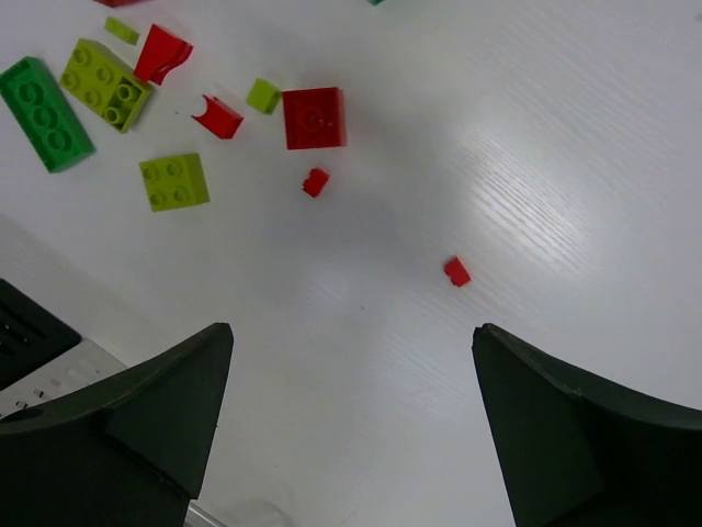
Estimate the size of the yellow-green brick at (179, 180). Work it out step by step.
Actual size ~ 3.6 cm
Endpoints: (145, 188), (203, 176)
Apparent size = sqrt((203 - 145)**2 + (188 - 176)**2) = 59 px
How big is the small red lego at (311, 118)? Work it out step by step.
Actual size ~ 3.4 cm
Endpoints: (284, 120), (343, 116)
Apparent size = sqrt((343 - 284)**2 + (120 - 116)**2) = 59 px
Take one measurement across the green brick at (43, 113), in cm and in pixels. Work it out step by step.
Actual size ~ 3.5 cm
Endpoints: (22, 127), (66, 100)
Apparent size = sqrt((66 - 22)**2 + (127 - 100)**2) = 52 px
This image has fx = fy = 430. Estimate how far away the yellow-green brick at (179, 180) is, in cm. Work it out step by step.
Distance from the camera = focal length * actual size / apparent size = 430 * 3.6 / 59 = 26.2 cm
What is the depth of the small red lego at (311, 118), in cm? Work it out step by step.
Distance from the camera = focal length * actual size / apparent size = 430 * 3.4 / 59 = 24.8 cm
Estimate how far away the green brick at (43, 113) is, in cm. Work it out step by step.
Distance from the camera = focal length * actual size / apparent size = 430 * 3.5 / 52 = 28.9 cm
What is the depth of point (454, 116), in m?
0.249
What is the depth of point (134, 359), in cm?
33.0
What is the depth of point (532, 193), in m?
0.255
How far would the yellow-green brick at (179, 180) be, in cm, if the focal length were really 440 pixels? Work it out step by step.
Distance from the camera = focal length * actual size / apparent size = 440 * 3.6 / 59 = 26.8 cm
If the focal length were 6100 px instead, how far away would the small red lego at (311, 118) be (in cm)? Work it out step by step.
Distance from the camera = focal length * actual size / apparent size = 6100 * 3.4 / 59 = 351.5 cm
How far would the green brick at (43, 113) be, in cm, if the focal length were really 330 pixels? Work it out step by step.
Distance from the camera = focal length * actual size / apparent size = 330 * 3.5 / 52 = 22.2 cm
